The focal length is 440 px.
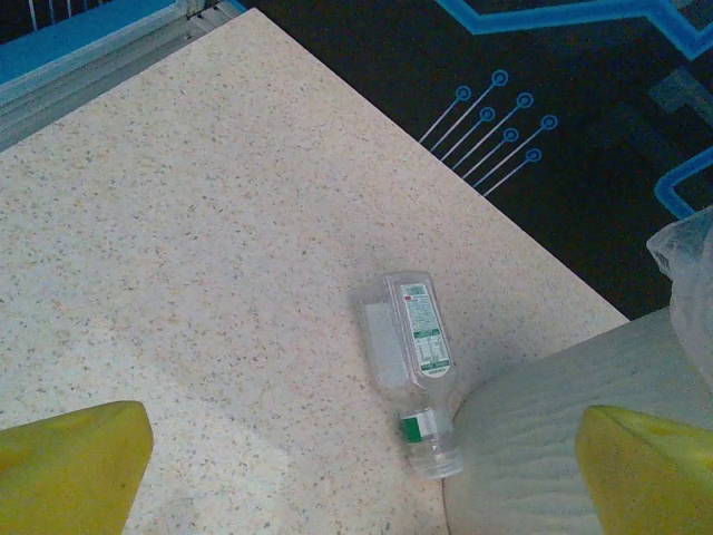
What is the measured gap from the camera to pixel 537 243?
0.58 metres

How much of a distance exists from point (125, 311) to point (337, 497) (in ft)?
0.67

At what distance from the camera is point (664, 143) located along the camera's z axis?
1.450 ft

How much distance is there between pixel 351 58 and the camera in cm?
51.5

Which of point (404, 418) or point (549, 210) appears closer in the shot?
point (404, 418)

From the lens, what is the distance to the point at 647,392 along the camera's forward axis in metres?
0.24

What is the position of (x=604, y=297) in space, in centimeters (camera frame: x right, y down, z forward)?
(34.7, 4.2, 60.3)

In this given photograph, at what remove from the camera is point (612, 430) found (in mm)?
80

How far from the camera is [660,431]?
7.6cm

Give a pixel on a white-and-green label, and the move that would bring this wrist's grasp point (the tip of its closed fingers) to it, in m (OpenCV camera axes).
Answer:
[423, 332], offset (0.053, 0.018, 0.253)

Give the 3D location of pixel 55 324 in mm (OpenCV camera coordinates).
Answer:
(-197, 38, 281)

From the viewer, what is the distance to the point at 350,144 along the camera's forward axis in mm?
491

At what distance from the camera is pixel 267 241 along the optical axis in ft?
1.26

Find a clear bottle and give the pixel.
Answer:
(414, 369)

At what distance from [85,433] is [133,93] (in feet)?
1.28

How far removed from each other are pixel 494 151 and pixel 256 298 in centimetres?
34.1

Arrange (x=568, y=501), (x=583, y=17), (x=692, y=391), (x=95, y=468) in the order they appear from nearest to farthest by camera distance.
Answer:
(x=95, y=468)
(x=692, y=391)
(x=568, y=501)
(x=583, y=17)

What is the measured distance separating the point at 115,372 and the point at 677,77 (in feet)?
1.75

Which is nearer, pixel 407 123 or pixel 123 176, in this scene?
pixel 123 176
